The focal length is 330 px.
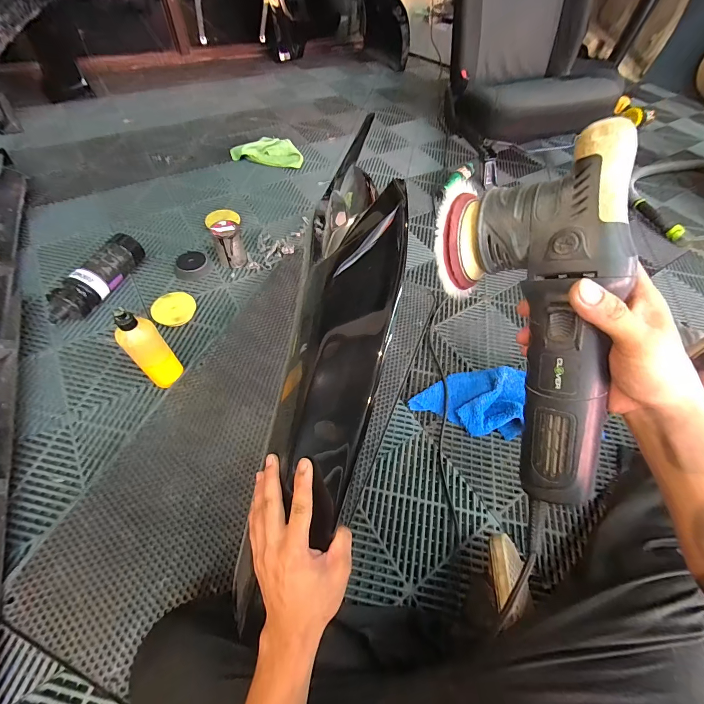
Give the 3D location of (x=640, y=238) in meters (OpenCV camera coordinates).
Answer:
(0.975, -0.385, 1.102)

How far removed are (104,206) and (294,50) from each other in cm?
143.9

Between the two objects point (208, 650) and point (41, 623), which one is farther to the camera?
point (41, 623)

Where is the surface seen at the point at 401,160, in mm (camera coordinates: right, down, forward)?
(191, -744, 1268)

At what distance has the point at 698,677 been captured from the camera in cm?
39.3

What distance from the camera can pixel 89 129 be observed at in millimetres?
1261

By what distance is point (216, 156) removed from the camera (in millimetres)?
1205

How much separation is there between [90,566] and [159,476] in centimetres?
14.8

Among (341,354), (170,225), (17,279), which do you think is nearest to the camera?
(341,354)

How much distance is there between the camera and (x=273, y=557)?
0.316 metres

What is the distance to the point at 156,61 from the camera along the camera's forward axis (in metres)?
1.663

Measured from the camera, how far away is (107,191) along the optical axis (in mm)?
1071

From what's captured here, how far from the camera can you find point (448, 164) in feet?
4.266

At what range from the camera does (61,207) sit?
100.9 cm

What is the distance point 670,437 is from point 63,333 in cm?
103.6

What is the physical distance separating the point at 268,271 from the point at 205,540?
0.647 meters

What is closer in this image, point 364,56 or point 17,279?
point 17,279

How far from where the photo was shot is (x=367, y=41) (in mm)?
1860

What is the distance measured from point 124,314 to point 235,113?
4.168ft

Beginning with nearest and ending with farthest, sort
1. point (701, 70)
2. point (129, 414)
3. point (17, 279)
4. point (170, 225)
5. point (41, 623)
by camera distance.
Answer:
point (41, 623), point (129, 414), point (17, 279), point (170, 225), point (701, 70)

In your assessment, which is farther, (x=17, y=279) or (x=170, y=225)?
(x=170, y=225)

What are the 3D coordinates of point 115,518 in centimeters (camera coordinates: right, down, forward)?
(-39.6, 28.0, 54.7)

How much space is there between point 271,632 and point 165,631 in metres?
0.180
